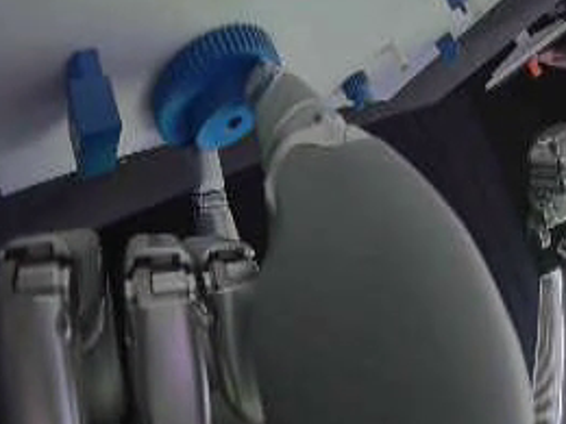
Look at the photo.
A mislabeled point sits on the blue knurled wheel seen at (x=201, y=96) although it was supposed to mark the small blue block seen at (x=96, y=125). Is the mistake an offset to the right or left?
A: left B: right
B
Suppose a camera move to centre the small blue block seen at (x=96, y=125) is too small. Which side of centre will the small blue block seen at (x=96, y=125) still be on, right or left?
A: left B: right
A
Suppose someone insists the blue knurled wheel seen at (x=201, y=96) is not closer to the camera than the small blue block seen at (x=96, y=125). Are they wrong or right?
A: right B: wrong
A
